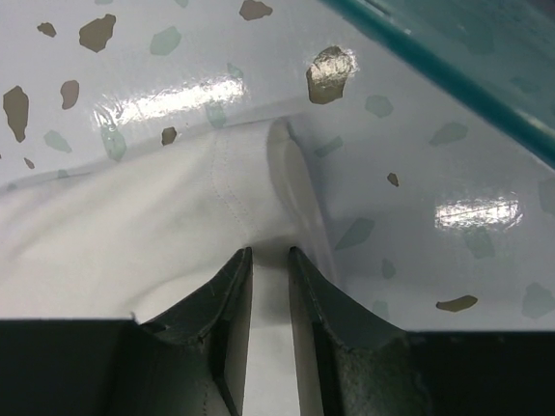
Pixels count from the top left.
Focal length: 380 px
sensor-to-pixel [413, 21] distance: 11.6 cm
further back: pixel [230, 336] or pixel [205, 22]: Pixel [205, 22]
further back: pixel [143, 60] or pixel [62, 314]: Pixel [62, 314]
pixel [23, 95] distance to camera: 16.4 cm
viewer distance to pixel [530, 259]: 13.0 cm
